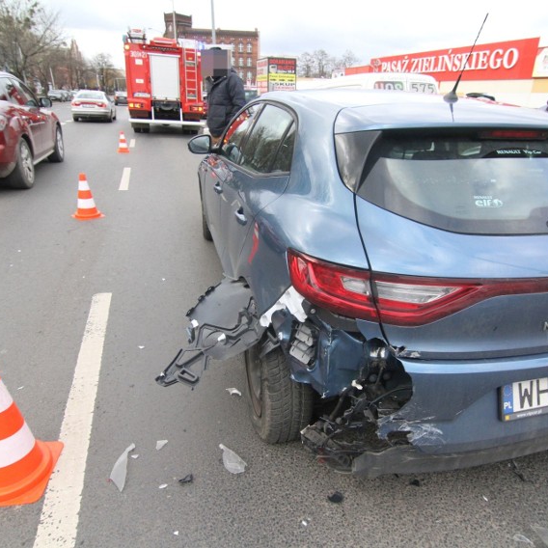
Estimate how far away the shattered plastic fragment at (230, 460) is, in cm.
230.3
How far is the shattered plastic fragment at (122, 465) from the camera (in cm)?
221.1
